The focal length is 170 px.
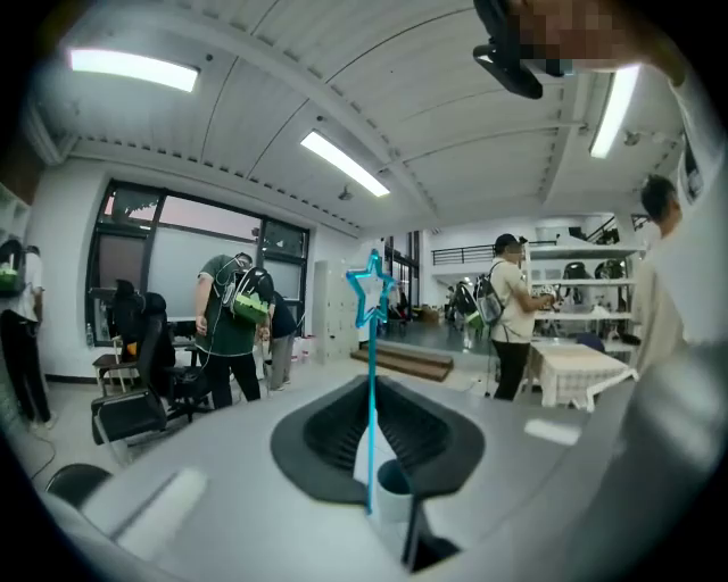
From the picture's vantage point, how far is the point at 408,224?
10.843 ft

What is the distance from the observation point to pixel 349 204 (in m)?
2.910

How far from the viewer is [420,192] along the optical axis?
228.1 cm

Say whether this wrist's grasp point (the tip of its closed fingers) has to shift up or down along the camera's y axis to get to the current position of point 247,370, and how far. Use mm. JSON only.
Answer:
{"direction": "down", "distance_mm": 600}

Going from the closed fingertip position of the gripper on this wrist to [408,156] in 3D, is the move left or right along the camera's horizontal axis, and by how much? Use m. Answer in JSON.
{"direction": "right", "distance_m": 0.459}

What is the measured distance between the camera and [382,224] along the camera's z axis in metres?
3.671

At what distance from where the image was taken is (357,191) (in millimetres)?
2521

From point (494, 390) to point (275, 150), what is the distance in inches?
160.18

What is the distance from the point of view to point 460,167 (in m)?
1.789

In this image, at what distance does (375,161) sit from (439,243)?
5.173 m

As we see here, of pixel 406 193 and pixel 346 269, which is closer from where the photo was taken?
pixel 406 193

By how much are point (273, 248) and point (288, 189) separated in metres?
1.055

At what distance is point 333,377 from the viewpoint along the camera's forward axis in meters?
2.297

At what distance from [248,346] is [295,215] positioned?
2.384 metres

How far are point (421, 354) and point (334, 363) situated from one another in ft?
5.063

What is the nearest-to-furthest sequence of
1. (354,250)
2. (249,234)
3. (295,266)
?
(249,234) → (295,266) → (354,250)

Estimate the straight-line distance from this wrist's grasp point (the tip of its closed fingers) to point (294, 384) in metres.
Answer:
2.380

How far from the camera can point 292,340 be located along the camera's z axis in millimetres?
2035

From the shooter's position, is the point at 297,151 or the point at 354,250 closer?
the point at 297,151

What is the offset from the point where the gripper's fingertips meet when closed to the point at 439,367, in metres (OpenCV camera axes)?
(1.131, 1.180, 2.384)

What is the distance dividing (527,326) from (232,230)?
12.449 feet

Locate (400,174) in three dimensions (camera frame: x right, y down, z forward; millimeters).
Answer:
(400, -1431, 1850)

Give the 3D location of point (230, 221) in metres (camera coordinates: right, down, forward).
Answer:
(-2.196, -1.114, 2.188)

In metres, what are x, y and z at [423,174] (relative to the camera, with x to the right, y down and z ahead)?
(0.757, -1.597, 2.026)

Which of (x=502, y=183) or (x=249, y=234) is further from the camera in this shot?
(x=249, y=234)

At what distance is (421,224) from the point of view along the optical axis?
3.150 metres

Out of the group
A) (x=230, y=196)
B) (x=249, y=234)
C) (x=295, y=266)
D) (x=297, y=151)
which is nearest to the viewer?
(x=297, y=151)
